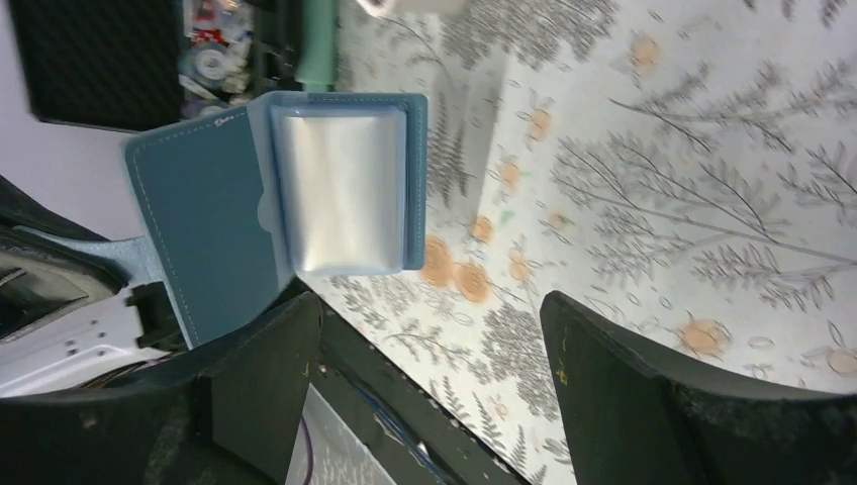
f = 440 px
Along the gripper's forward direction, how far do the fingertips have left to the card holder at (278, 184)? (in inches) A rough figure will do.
3 inches or so.
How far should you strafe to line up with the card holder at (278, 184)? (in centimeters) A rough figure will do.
7 centimeters left.
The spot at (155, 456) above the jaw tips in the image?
No.
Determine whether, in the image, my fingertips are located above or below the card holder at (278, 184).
The fingertips appear below the card holder at (278, 184) in the image.
